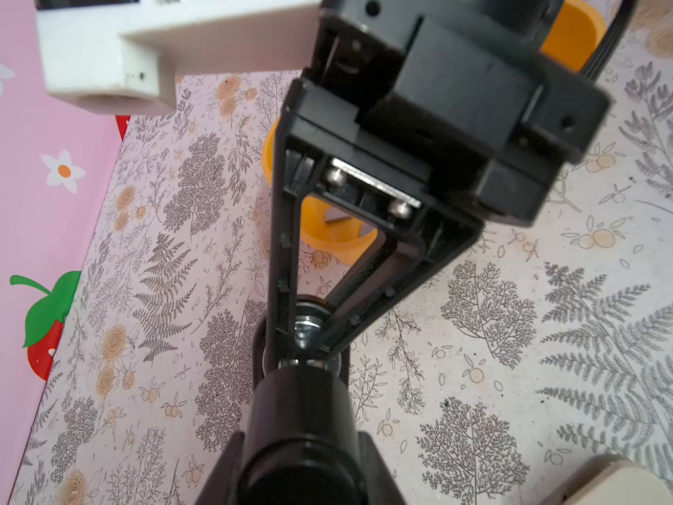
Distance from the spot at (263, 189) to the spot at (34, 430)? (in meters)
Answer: 0.398
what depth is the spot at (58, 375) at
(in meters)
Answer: 0.408
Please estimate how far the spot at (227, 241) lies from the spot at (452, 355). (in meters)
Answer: 0.256
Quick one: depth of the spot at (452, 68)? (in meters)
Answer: 0.071
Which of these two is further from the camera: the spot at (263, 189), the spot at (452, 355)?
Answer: spot at (263, 189)
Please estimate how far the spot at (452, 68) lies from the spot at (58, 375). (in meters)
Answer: 0.541
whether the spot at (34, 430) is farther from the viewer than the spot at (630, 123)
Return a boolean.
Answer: True
